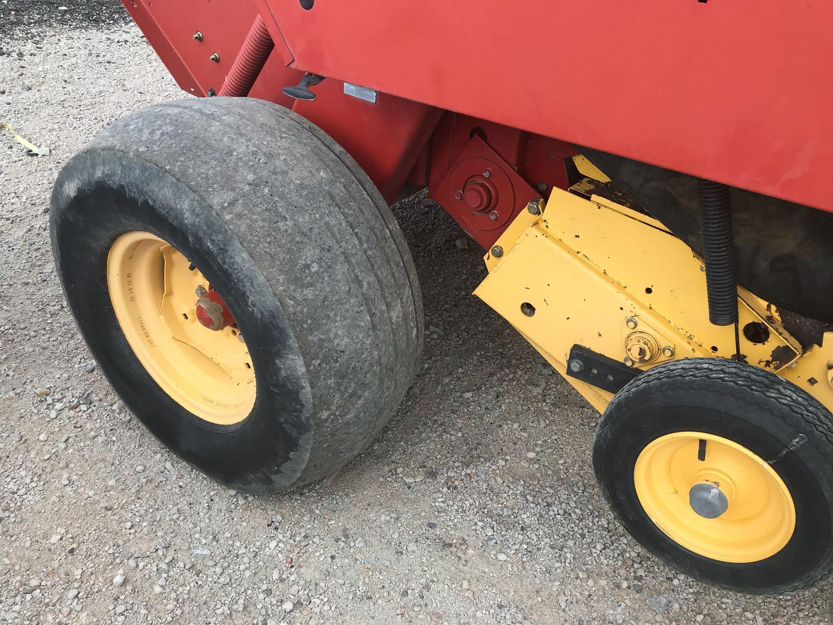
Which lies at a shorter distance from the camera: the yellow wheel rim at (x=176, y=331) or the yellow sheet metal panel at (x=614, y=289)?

yellow sheet metal panel

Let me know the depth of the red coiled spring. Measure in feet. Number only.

6.0

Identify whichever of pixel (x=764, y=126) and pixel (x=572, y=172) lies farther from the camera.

pixel (x=572, y=172)

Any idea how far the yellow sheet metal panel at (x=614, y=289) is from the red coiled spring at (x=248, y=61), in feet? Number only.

2.6

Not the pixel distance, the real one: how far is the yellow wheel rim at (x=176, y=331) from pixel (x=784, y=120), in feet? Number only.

4.0

